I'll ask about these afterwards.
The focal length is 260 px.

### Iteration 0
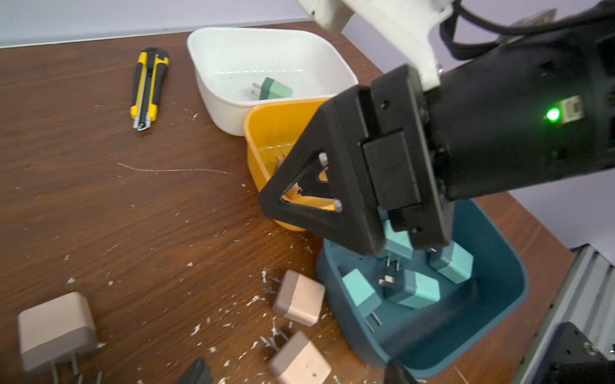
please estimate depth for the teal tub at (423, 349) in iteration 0 27.0 cm

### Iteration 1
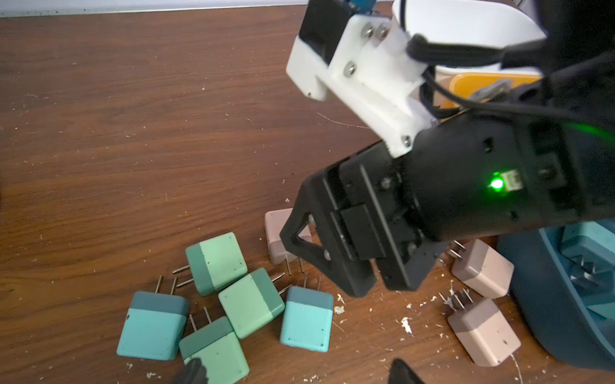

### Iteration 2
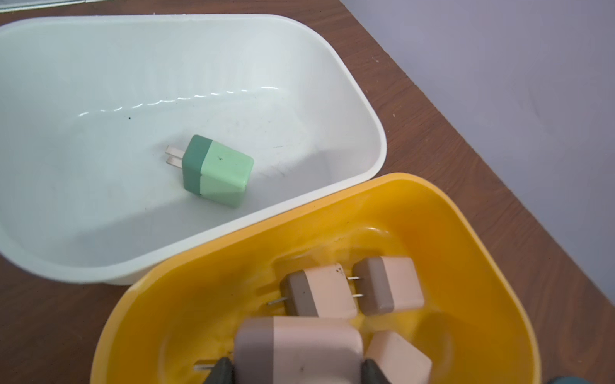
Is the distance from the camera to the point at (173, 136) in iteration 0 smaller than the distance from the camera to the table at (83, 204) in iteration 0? no
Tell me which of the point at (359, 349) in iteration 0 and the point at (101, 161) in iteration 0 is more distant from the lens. the point at (101, 161) in iteration 0

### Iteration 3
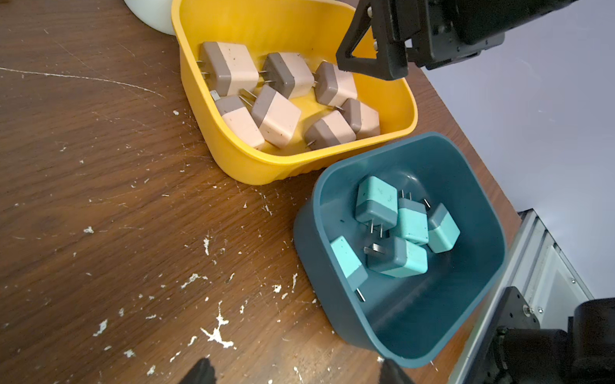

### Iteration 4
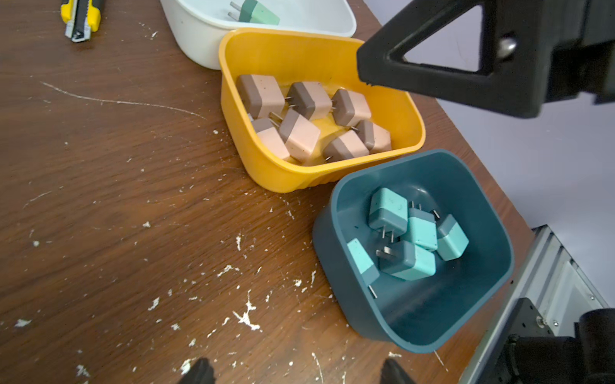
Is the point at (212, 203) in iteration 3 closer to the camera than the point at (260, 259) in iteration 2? no
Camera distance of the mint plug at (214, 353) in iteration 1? 18.9 cm
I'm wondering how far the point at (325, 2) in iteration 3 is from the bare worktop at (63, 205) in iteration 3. 30.4 cm
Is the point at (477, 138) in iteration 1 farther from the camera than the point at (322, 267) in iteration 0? no
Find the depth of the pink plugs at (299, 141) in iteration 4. 30.0 cm
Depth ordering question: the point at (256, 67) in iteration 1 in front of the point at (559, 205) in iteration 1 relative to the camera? no
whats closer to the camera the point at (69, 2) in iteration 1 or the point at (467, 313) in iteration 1 the point at (467, 313) in iteration 1
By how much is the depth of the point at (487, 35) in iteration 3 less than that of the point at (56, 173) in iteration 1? 7.5 cm
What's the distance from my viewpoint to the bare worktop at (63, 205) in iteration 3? 17.4 cm
